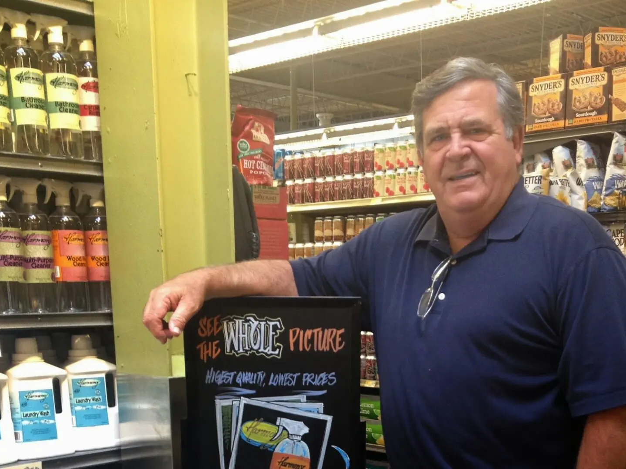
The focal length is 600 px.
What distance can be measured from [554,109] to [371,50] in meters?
6.95

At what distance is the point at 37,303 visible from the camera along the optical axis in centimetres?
211

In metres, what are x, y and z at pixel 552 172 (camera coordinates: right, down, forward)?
(1.58, -0.41, 3.98)

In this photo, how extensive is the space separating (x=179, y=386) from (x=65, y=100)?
1.05 metres

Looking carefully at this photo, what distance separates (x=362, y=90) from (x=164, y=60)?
11.1 meters

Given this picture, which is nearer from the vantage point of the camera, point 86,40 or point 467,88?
point 467,88

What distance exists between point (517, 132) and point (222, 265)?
3.07 ft

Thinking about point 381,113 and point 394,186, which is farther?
point 381,113

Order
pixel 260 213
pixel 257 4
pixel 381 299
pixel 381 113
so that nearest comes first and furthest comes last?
pixel 381 299, pixel 260 213, pixel 257 4, pixel 381 113

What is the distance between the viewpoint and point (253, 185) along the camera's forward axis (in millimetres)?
3336

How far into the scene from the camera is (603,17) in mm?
9472

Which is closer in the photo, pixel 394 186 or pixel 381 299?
pixel 381 299

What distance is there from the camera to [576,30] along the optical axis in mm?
9784

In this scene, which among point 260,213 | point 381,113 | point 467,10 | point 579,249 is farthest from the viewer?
point 381,113

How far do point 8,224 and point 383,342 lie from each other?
1.32 meters

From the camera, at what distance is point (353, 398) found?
149cm

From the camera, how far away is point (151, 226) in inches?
80.2

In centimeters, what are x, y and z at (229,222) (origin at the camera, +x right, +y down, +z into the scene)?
(-30, -4, 220)

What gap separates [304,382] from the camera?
4.95 ft

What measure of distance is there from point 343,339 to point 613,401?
25.2 inches

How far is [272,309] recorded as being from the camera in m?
1.53

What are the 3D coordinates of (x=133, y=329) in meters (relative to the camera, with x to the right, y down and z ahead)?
(-0.63, 0.33, 2.12)

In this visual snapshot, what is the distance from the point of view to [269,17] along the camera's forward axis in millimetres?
9242
